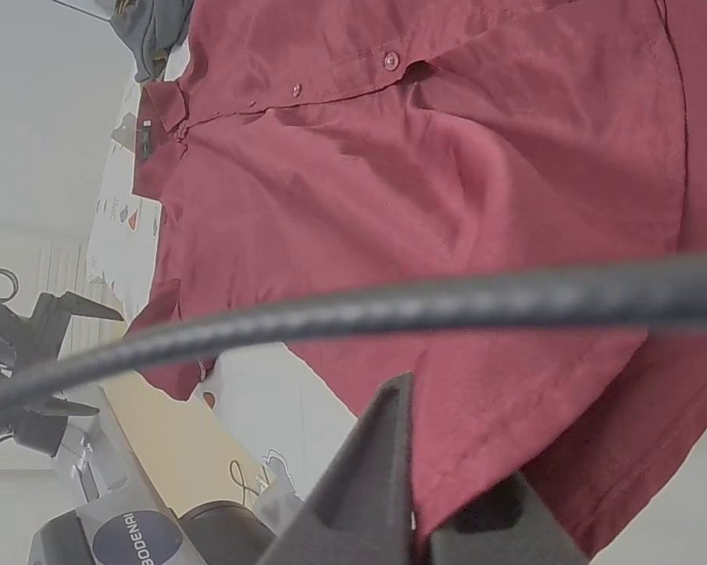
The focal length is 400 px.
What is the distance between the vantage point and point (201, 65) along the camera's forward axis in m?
0.481

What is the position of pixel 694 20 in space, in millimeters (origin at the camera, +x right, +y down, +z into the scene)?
(133, -96, 96)

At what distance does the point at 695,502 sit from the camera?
4.51 inches

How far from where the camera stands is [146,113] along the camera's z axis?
0.540 meters

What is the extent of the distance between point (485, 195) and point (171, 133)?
0.537 metres

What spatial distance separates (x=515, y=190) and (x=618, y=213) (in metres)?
0.039

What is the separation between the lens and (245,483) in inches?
45.04

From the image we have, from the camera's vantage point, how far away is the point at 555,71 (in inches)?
5.25

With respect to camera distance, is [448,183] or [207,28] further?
[207,28]

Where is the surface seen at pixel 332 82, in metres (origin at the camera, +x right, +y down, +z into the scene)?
(-0.018, -0.139, 0.259)

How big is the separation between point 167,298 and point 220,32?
1.054 ft

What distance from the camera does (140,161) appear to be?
0.558m

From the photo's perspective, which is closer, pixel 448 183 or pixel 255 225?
pixel 448 183

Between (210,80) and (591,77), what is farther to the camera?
(210,80)

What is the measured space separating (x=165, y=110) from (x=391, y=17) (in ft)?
1.494

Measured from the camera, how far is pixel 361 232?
228 millimetres

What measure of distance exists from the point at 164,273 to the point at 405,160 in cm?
41.4

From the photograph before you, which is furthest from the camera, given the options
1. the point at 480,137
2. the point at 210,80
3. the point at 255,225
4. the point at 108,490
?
the point at 210,80

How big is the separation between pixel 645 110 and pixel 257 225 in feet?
0.918

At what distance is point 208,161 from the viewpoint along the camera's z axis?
16.89 inches

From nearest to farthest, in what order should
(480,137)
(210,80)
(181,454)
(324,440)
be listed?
1. (480,137)
2. (324,440)
3. (210,80)
4. (181,454)

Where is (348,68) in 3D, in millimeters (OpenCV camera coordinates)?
(-7, -143, 246)

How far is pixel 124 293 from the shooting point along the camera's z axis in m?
0.744
